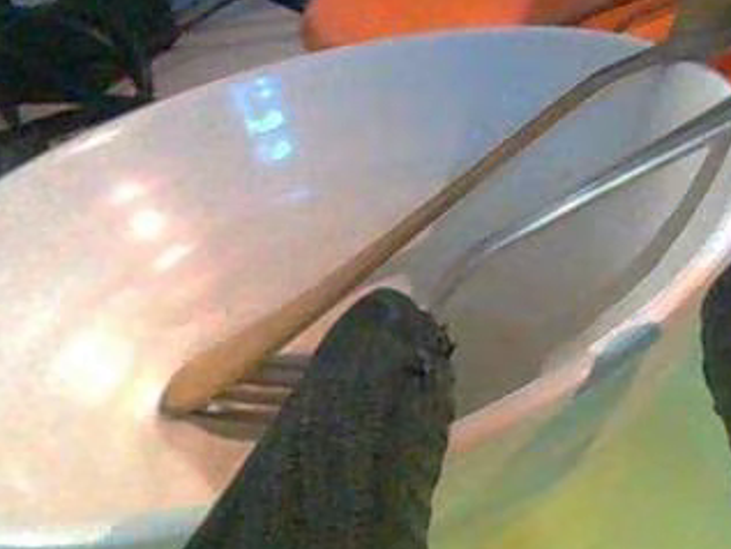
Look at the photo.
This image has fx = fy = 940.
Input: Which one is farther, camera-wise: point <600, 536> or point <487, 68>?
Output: Looks like point <487, 68>.
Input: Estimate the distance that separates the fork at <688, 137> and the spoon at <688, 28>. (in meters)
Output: Straight line: 0.038 m.
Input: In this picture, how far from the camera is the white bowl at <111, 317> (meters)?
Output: 0.214 m from the camera.
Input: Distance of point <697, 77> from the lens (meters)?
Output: The depth is 0.161 m.
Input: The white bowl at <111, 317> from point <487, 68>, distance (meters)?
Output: Just about 0.100 m.
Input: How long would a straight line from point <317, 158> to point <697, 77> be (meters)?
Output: About 0.100 m.
